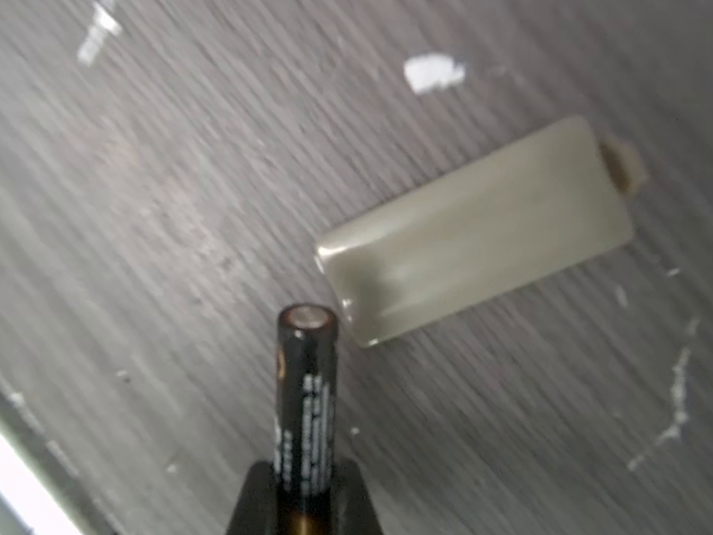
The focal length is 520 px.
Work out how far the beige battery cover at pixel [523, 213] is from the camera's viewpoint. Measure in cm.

10 centimetres

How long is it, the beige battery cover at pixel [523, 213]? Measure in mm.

65 millimetres

